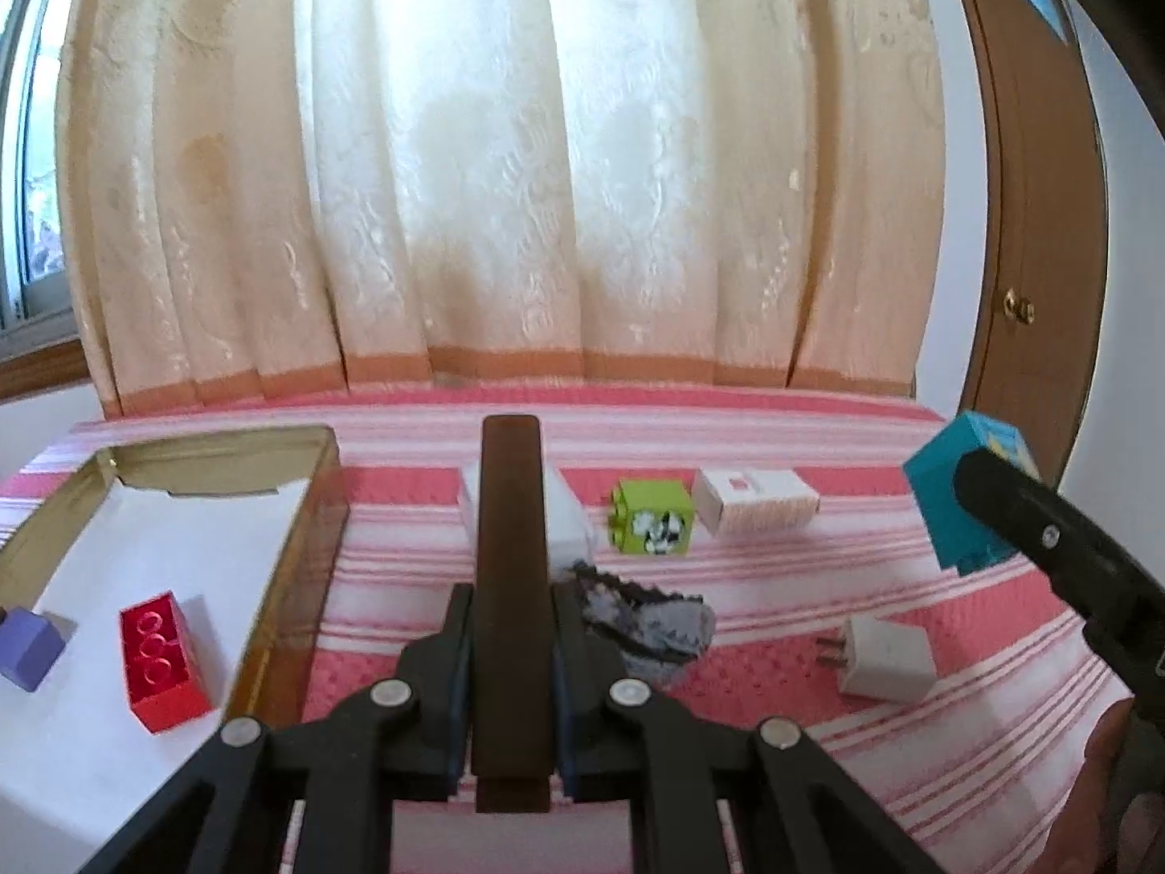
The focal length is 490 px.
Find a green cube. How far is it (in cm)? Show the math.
Pixel: (651, 519)
Opposite edges: (651, 480), (651, 555)
Apparent size = 555 - 480 = 75 px
True size ≈ 4.1 cm
Depth = focal length × true size / apparent size = 490 × 4.1 / 75 = 26.8 cm
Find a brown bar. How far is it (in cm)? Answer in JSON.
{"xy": [513, 754], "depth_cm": 8.2}
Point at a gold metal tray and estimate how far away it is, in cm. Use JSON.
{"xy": [236, 464], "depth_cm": 28.9}
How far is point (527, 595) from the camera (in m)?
0.105
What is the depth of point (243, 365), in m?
0.459
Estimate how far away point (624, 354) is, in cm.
50.4
